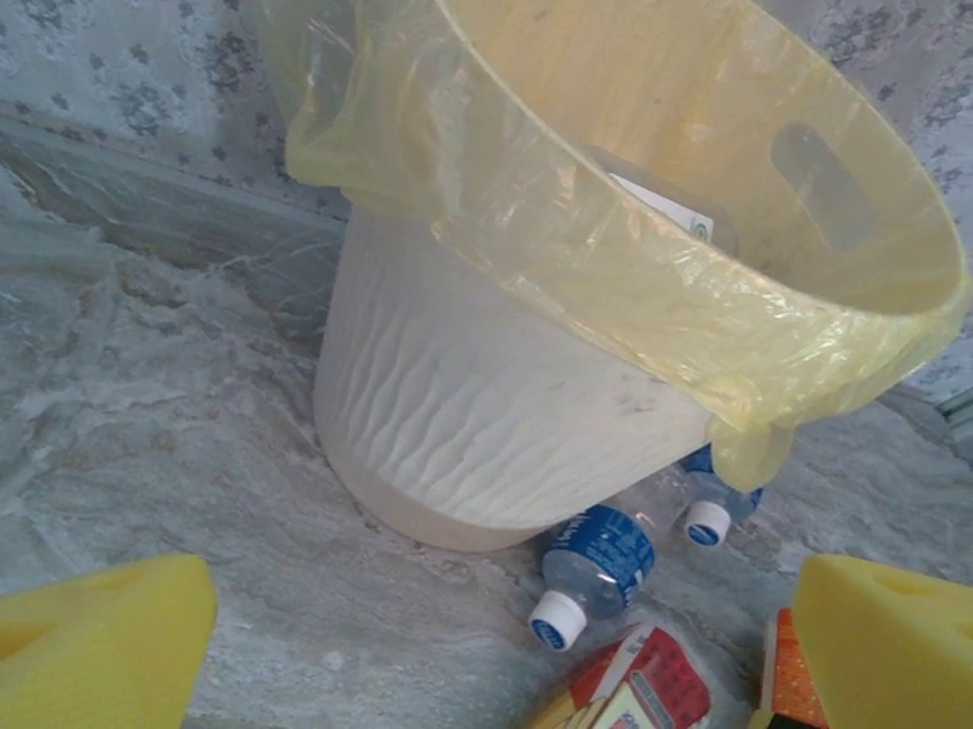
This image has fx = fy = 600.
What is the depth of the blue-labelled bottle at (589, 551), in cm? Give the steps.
Real size ≈ 6.2 cm
Endpoints: (557, 533), (642, 582)
Apparent size = √((642 - 557)² + (582 - 533)²) = 98 px
Depth = focal length × real size / apparent size = 600 × 6.2 / 98 = 38.0 cm
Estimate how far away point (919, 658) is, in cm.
6.6
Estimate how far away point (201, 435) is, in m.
0.377
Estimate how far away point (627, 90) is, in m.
0.371
